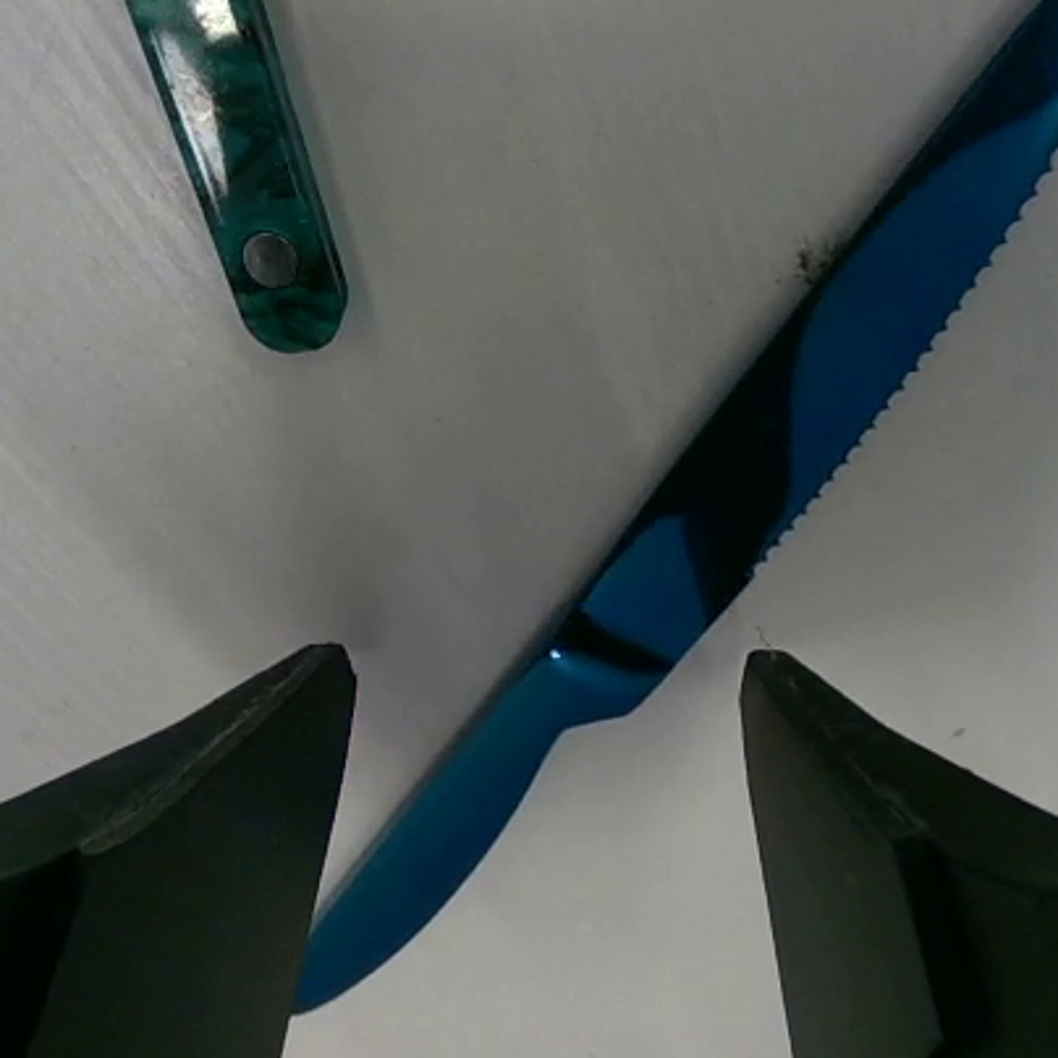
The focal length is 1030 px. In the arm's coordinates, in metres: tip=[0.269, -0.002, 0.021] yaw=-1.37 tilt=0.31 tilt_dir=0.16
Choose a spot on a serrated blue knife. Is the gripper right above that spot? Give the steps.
Serrated blue knife: pixel (815, 388)
Going straight down, the gripper lands at: (544, 656)
Offset right in the picture ≈ 0.034 m
Offset up in the picture ≈ 0.043 m
Picture right, in the arm's axes = (cos(yaw), sin(yaw)) = (cos(-1.37), sin(-1.37)) = (0.199, -0.980)
Picture up, in the arm's axes = (-sin(yaw), cos(yaw)) = (0.980, 0.199)
Move = offset right · picture right + offset up · picture up = 0.034 · (0.199, -0.980) + 0.043 · (0.980, 0.199) = (0.049, -0.025) m
New position = tip + move = (0.269, -0.002) + (0.049, -0.025) = (0.318, -0.027) m
Length of the move = √(0.049² + (-0.025)²) = 0.055 m
Lined up (within 0.02 m)? 0.055 ≥ 0.02, so no
